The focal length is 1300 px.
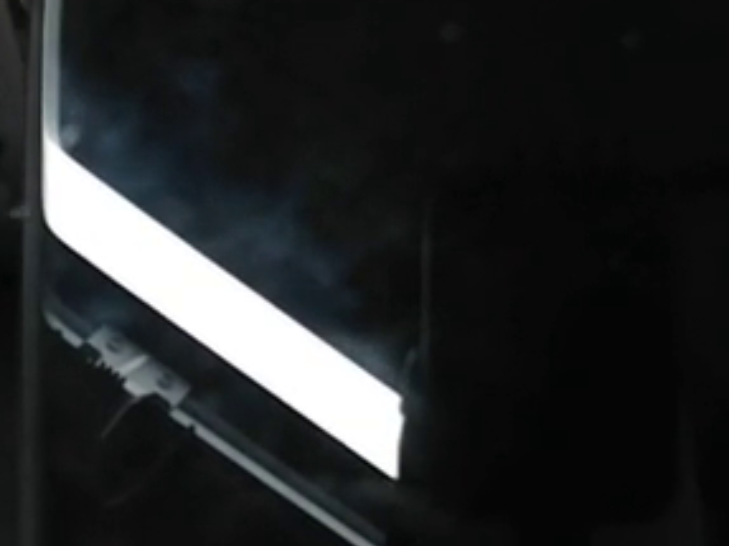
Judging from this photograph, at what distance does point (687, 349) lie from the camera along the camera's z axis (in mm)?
86

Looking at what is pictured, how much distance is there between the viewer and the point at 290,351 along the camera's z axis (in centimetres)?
8.9

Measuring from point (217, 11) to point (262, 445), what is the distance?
0.030 metres

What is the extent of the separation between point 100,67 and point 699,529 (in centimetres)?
5.3

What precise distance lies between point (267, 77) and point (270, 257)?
0.041 feet

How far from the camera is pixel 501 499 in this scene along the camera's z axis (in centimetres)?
8.7

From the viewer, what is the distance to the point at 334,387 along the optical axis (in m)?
0.089

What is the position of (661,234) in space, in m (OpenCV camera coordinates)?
(0.020, -0.003, 0.086)

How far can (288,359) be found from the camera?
8.9 centimetres

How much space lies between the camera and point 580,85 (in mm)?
87

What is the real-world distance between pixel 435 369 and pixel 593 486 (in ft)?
0.044

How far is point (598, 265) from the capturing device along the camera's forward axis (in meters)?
0.086

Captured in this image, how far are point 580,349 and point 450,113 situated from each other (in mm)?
18

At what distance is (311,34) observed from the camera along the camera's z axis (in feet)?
0.294

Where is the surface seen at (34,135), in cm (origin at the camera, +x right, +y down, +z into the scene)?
(-2.4, -1.0, 9.3)

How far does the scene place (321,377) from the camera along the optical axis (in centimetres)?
8.9

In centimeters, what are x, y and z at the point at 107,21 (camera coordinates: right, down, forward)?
(-1.8, -1.8, 9.2)
